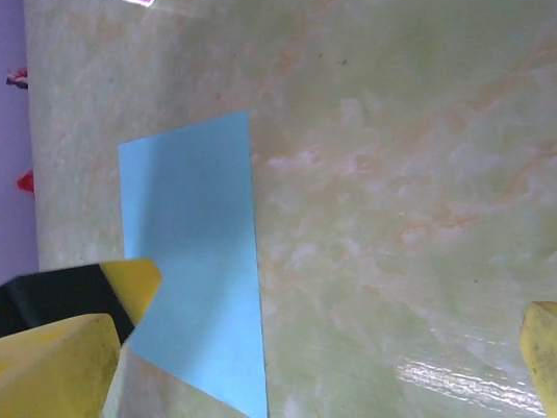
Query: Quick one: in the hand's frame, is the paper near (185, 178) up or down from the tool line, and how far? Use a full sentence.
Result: The up/down move of the end effector in its own frame that lines it up with the paper near (185, 178) is 2.5 inches down.
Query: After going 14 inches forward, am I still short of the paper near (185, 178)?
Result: no
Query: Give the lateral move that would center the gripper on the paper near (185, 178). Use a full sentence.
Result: To be in line with the paper near (185, 178), the fingertips should slide 3.8 inches left.
